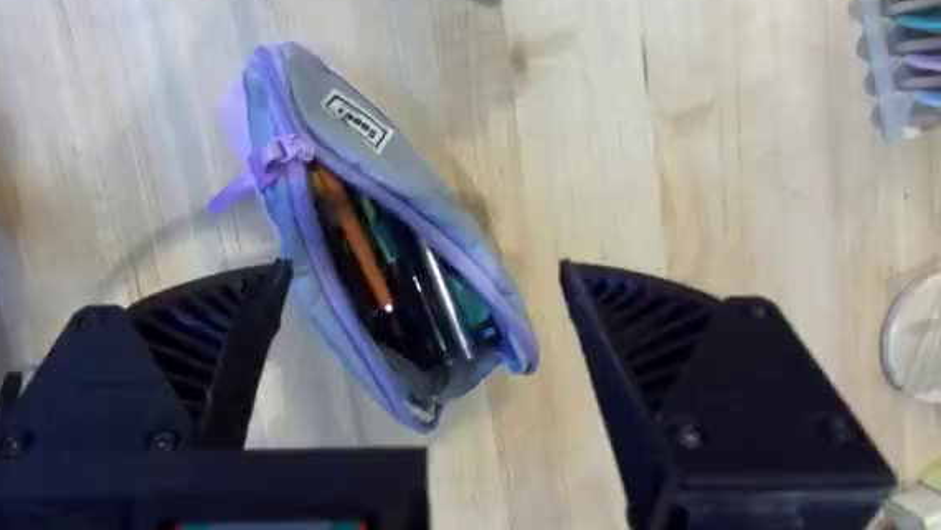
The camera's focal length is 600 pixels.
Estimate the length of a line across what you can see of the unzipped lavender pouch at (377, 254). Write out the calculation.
Real size ≈ 19.7 cm
Edge pixels: (246, 101), (483, 377)
Size in pixels = √((483 - 246)² + (377 - 101)²) = 364 px
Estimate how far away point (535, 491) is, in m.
0.418
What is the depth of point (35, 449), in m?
0.106
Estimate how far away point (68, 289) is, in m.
0.351
